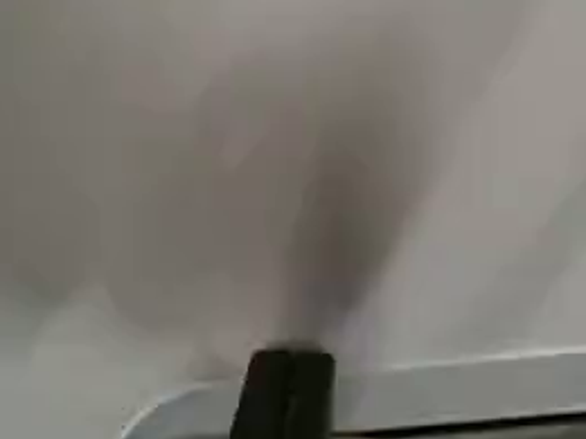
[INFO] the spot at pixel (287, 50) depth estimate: 6.9 inches
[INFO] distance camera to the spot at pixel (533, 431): 6.4 inches
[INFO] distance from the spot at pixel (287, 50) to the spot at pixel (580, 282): 2.8 inches
